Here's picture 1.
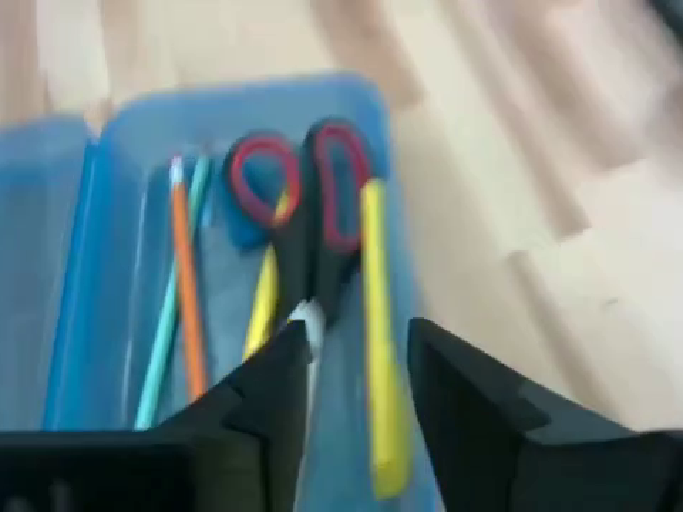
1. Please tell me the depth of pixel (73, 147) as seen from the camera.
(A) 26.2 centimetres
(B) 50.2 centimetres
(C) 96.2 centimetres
A
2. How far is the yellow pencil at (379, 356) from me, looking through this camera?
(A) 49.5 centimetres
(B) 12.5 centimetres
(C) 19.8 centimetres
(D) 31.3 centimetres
C
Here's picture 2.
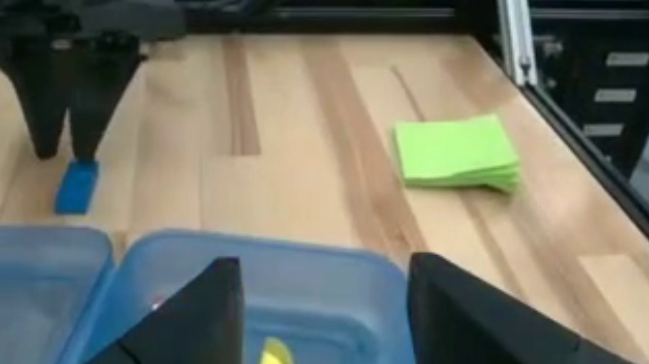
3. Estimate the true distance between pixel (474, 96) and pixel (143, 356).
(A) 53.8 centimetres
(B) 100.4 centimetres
A
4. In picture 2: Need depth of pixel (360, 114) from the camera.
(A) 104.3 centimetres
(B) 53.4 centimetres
B
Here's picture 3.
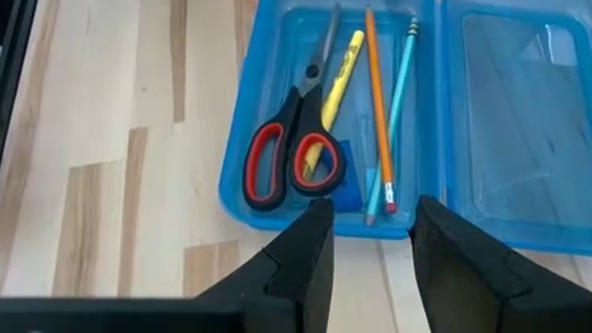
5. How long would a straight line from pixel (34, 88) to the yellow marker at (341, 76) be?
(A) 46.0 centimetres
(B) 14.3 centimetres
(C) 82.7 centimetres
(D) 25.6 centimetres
D
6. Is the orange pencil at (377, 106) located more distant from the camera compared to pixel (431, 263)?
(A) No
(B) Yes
B
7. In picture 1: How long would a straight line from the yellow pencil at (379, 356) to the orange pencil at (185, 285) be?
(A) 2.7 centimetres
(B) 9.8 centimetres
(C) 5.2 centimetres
B
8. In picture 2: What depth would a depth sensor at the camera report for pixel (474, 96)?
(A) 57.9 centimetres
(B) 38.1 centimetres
A
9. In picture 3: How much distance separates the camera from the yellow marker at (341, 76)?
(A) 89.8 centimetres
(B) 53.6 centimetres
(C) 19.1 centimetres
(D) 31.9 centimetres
D
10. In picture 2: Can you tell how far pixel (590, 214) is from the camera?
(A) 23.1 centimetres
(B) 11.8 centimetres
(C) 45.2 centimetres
C
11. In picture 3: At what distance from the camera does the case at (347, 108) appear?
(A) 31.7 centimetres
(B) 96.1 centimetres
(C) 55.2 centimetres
A
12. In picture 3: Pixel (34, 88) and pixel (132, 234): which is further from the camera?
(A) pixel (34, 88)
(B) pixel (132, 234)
A
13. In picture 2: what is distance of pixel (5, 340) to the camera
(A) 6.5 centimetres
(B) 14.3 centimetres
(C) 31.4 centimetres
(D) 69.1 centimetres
C
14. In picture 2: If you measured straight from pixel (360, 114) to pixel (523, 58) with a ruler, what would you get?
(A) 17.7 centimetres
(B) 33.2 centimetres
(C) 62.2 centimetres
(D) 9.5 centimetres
A
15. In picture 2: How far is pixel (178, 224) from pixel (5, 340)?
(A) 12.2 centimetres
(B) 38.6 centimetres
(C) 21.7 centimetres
A
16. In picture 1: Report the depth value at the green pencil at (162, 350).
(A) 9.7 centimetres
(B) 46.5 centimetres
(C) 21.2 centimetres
C
